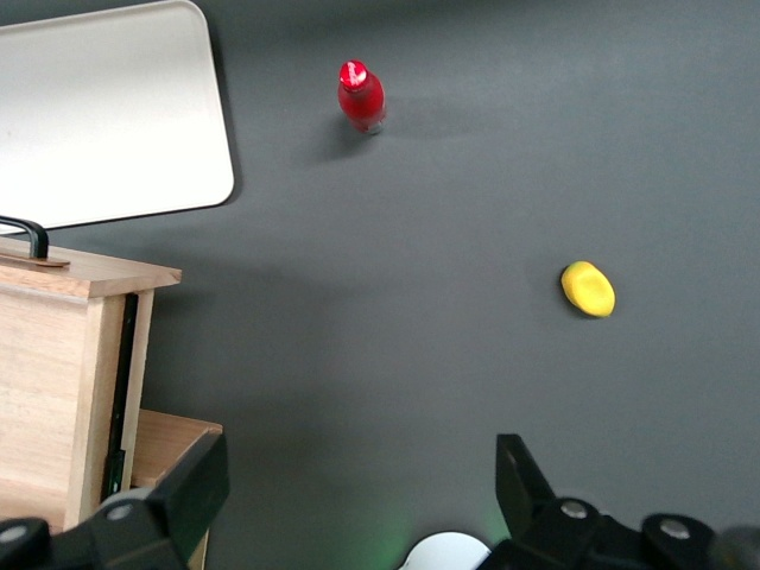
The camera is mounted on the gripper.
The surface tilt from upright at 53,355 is 88 degrees.
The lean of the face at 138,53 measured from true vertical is 90 degrees.
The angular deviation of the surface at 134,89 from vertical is 90 degrees.
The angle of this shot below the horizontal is 82 degrees.
